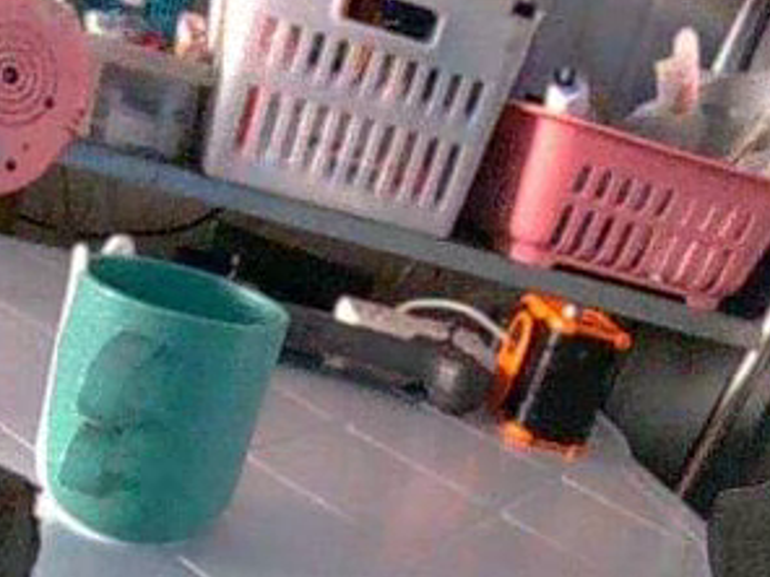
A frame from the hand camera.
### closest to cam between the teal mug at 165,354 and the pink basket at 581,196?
Going with the teal mug.

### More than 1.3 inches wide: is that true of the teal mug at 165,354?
yes

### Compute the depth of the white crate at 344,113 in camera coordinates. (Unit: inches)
Roughly 33 inches from the viewpoint.

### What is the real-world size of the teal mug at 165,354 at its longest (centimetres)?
Around 11 centimetres, longest side.

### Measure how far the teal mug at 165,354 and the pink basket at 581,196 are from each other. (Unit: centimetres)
The distance is about 62 centimetres.

